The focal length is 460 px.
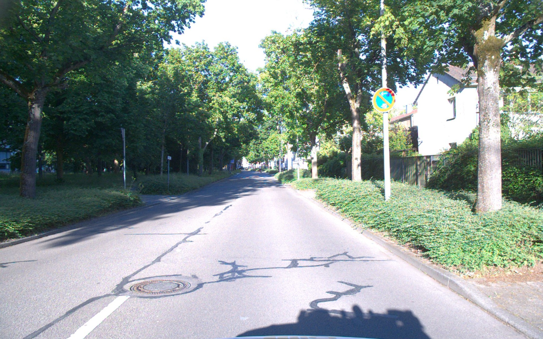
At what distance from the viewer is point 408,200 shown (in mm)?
9902

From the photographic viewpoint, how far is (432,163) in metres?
21.3

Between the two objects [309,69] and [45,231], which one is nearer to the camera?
[45,231]

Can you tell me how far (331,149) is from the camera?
185ft

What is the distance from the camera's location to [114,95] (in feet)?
99.0

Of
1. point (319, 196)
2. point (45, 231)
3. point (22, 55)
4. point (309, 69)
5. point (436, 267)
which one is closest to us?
point (436, 267)

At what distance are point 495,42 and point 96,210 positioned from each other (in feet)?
40.3

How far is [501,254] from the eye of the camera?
20.8 ft

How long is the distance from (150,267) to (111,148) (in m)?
25.7

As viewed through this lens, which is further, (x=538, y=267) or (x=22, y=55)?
(x=22, y=55)

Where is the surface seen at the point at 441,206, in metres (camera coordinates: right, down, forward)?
(3.12, 0.72, 8.61)

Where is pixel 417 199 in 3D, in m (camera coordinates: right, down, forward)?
(3.08, 0.68, 9.92)

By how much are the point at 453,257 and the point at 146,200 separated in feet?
60.8

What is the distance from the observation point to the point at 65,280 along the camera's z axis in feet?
21.6

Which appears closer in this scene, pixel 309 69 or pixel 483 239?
pixel 483 239

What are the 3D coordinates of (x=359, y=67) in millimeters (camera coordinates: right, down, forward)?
(3108, -3556, 17094)

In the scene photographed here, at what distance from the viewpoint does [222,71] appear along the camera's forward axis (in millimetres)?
48789

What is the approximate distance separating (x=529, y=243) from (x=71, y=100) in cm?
2841

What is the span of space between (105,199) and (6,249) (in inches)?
233

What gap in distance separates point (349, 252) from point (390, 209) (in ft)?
7.39

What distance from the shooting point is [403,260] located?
7.61 metres

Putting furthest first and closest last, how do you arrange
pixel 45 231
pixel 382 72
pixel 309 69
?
1. pixel 309 69
2. pixel 382 72
3. pixel 45 231

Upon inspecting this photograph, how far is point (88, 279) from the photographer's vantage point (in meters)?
6.57
